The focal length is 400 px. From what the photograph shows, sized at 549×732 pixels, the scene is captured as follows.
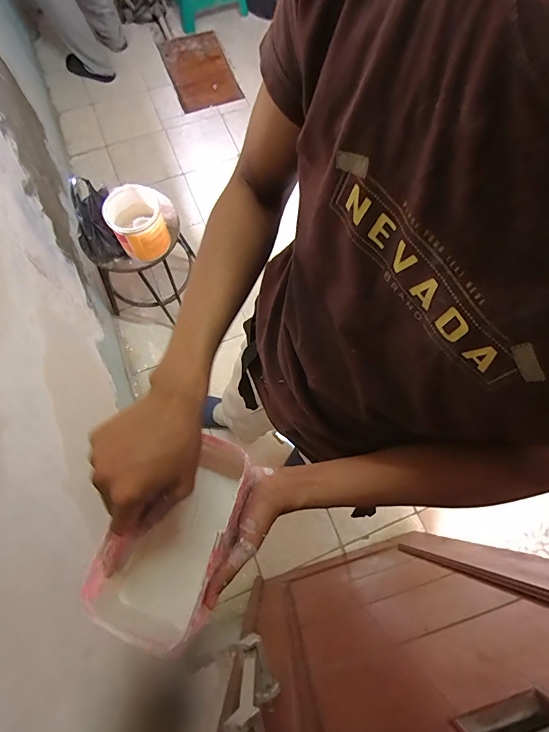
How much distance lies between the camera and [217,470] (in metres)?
0.448

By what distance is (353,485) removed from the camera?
408 mm

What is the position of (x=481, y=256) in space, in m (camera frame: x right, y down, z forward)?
(0.109, -0.058, 0.208)

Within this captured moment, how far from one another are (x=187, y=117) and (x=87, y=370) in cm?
152.3

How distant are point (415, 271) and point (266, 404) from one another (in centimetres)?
35.3

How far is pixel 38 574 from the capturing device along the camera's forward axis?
2.042ft

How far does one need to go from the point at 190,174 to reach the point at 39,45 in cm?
108.1

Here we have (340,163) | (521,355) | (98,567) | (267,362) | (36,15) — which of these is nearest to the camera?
(521,355)

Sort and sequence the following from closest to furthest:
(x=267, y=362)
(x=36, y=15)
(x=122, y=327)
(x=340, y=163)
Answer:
(x=340, y=163) < (x=267, y=362) < (x=122, y=327) < (x=36, y=15)

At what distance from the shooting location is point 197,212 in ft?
6.081

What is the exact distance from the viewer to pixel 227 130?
195.3 centimetres

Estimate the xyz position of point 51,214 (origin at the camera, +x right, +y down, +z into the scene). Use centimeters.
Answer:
(-80.2, -54.7, 142.4)

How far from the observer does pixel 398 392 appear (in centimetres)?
32.6

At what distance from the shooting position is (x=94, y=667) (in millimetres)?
650

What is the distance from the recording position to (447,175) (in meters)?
0.199

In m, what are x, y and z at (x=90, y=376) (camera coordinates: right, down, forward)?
(-0.546, 0.032, 1.173)

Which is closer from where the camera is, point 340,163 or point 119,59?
point 340,163

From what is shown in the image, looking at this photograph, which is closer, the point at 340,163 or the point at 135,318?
the point at 340,163

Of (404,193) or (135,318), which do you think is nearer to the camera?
(404,193)

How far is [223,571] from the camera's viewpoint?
37.9 centimetres

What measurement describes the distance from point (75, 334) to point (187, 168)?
3.854ft

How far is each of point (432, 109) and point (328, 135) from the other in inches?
3.29

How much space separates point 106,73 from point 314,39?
91.03 inches
